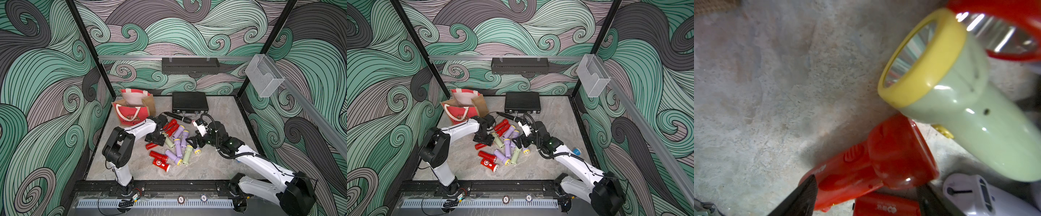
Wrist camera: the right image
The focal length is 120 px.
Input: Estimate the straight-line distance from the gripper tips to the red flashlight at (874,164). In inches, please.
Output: It measures 0.7 inches.
